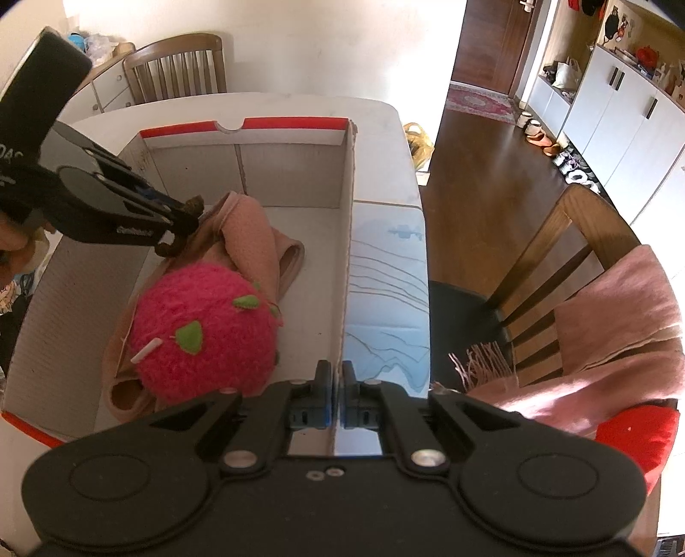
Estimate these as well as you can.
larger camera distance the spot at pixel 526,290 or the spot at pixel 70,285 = The spot at pixel 526,290
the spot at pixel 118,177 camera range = 17.7 centimetres
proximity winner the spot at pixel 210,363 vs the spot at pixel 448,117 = The spot at pixel 210,363
